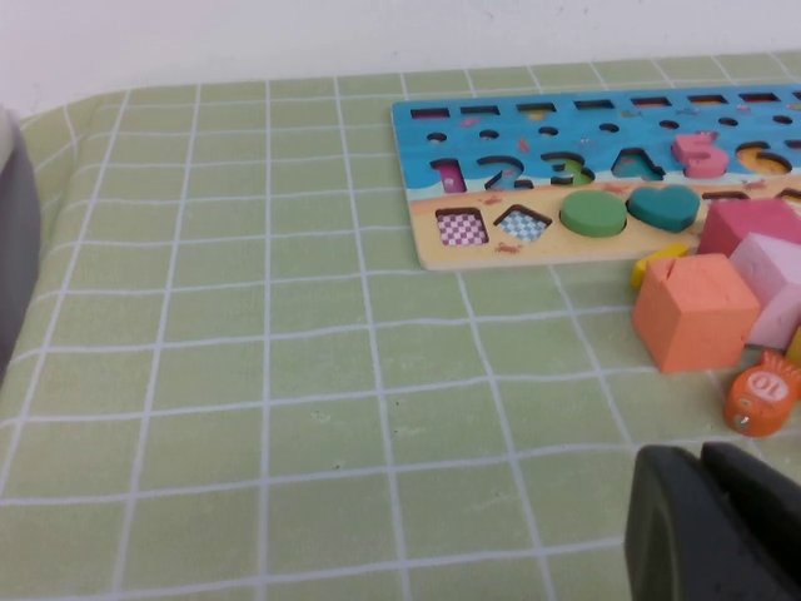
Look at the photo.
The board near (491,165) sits 45.0 cm from the camera.
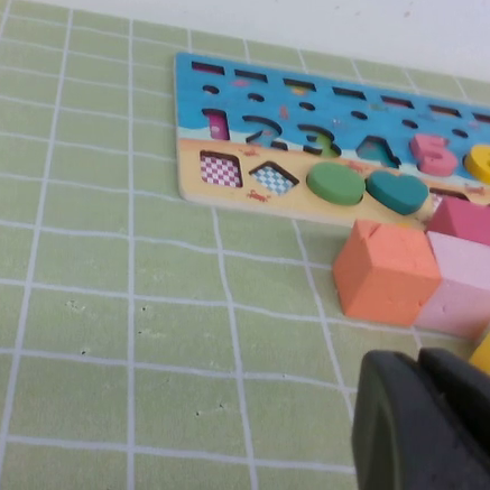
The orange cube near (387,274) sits 31.2 cm from the camera.
